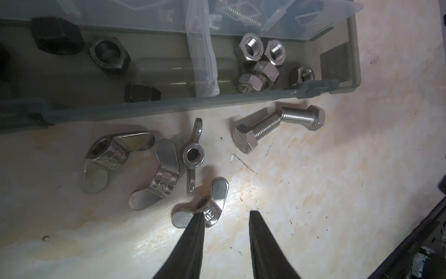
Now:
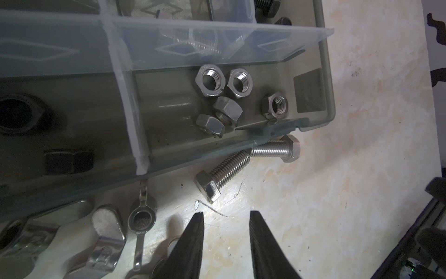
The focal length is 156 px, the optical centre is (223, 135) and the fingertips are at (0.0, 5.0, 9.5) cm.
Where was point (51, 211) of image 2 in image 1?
[127, 135]
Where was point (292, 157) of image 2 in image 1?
[317, 124]
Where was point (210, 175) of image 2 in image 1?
[249, 127]
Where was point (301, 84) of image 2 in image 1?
[328, 59]
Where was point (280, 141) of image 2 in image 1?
[307, 110]
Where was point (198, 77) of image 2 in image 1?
[241, 42]
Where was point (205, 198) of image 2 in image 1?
[241, 151]
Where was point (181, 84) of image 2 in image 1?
[225, 51]
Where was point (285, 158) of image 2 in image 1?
[310, 126]
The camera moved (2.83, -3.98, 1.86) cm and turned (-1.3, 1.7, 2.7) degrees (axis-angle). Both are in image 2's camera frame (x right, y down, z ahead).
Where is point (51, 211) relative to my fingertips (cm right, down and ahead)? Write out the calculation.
In image 1: (127, 135)
Lens distortion: small
Corrected for the turn = (127, 135) rotated by (1.3, -1.7, -2.7) degrees = (121, 136)
Disparity in y = 136 - 211 = -75 px
Pixels from centre = 136 - 135 = 1 px
Depth = (focal length × move down - pixels from centre × move ahead) / disparity = (156 × (-3.98) - 1 × 1.86) / (-75) = (-620.88 - 1.86) / (-75) = -622.74 / (-75) = 8.3 cm
Right of the camera ≈ -9.2 cm
Down from the camera ≈ 3.8 cm
From the fingertips = (right, down, depth) - fingertips = (-9.2, 3.8, 8.3) - (0.0, 5.0, 9.5) = (-9.2, -1.2, -1.2) cm
Is that point where the fingertips would close? no
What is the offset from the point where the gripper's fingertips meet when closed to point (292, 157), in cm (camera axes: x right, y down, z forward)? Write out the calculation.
In image 1: (317, 124)
Lens distortion: small
Corrected for the turn = (317, 124) rotated by (1.3, -1.7, -2.7) degrees = (310, 116)
Disparity in y = 116 - 157 = -41 px
Pixels from centre = 116 - 135 = -19 px
Depth = (focal length × move down - pixels from centre × move ahead) / disparity = (156 × (-3.98) - (-19) × 1.86) / (-41) = (-620.88 - (-35.34)) / (-41) = -585.54 / (-41) = 14.3 cm
Right of the camera = (x - centre x) × depth / focal length = (292 - 223) × 14.3 / 156 = 6.3 cm
Down from the camera = (y - centre y) × depth / focal length = (157 - 135) × 14.3 / 156 = 2.0 cm
From the fingertips = (right, down, depth) - fingertips = (6.3, 2.0, 14.3) - (0.0, 5.0, 9.5) = (6.3, -3.0, 4.8) cm
Is that point where the fingertips would close? no
